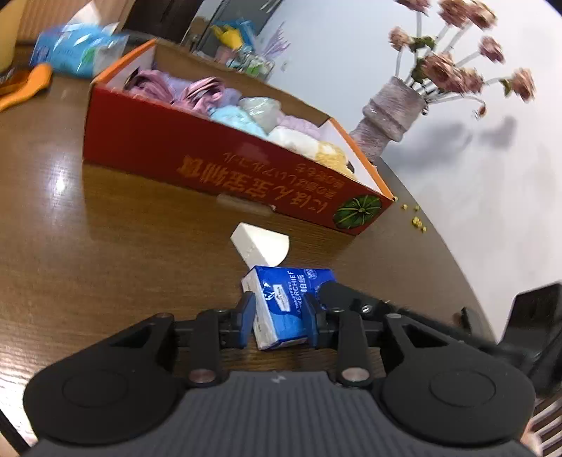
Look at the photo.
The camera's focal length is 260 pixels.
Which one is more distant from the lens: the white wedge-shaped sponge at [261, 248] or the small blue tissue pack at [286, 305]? white wedge-shaped sponge
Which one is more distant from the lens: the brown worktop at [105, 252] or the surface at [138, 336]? brown worktop at [105, 252]
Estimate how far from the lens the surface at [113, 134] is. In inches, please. 6.1
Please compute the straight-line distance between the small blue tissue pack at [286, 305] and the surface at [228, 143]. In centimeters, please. 12.4
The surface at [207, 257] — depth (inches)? 7.2
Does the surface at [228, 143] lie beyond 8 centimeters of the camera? Yep
